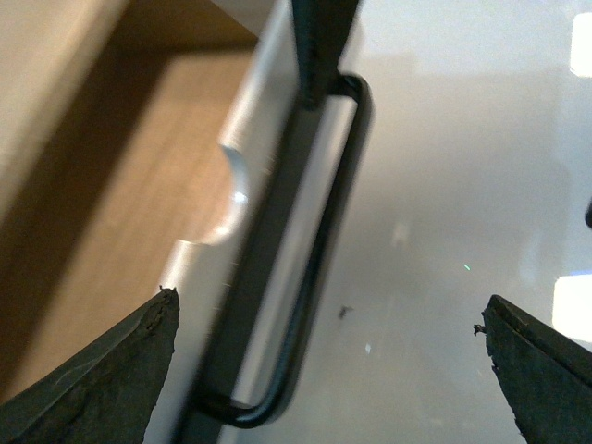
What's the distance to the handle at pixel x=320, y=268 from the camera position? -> 141 mm
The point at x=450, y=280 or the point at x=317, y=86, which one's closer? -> the point at x=317, y=86
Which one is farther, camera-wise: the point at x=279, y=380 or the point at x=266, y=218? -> the point at x=266, y=218
